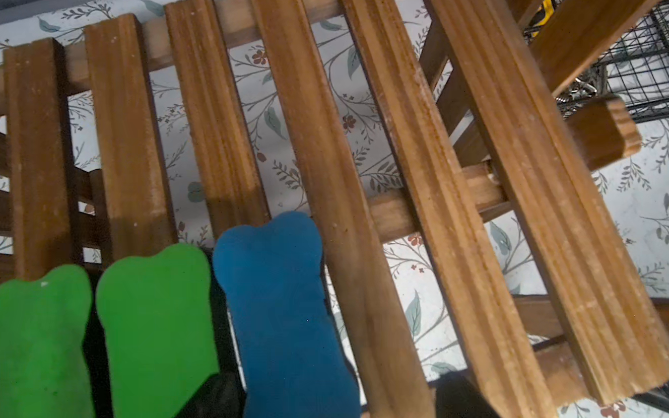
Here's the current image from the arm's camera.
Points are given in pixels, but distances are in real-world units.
the spot at pixel (405, 347) / the spot at pixel (524, 106) distance:
10.8 centimeters
distance from camera to the spot at pixel (587, 18):
12.4 centimeters
camera-to-spot at pixel (405, 347) distance:
12.9 centimeters
viewer distance to the spot at pixel (345, 259):
13.5 centimeters
3D distance between the spot at pixel (345, 259) and the spot at pixel (376, 26):
10.2 centimeters
depth of the spot at pixel (524, 106):
14.8 centimeters
